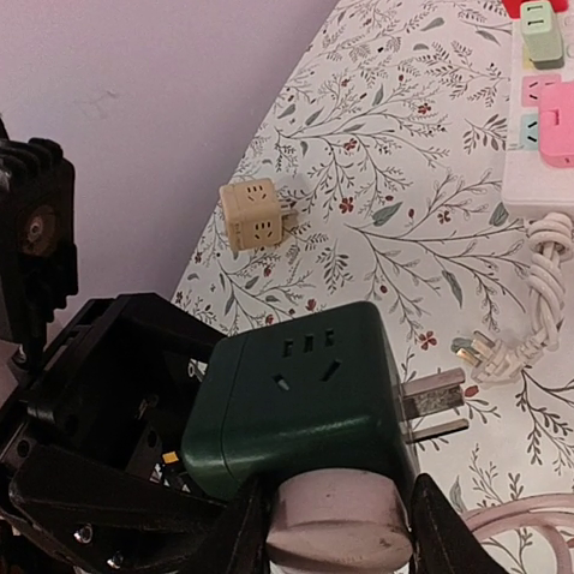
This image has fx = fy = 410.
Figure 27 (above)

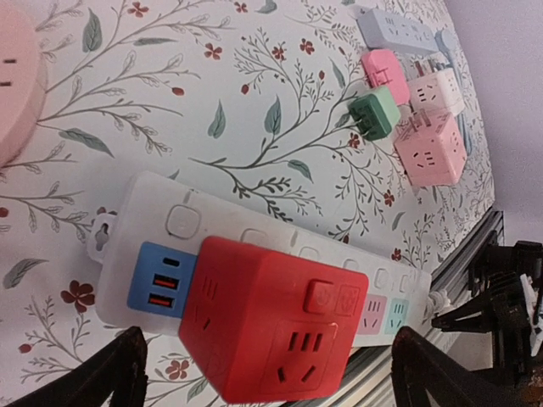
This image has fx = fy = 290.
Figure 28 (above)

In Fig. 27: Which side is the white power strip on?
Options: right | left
right
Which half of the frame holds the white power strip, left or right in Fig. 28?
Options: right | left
left
